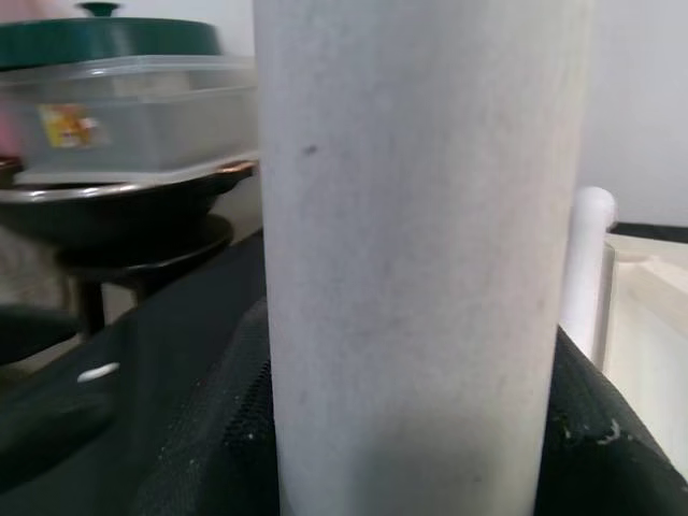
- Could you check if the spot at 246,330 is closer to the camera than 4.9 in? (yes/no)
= yes
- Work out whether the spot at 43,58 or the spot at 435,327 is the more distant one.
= spot at 43,58
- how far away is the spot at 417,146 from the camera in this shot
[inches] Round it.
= 2
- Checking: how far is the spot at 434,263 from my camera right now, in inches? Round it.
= 2
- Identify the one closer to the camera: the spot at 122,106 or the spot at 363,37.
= spot at 363,37
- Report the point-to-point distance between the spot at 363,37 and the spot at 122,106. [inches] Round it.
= 22
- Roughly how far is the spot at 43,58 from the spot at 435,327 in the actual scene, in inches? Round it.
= 24
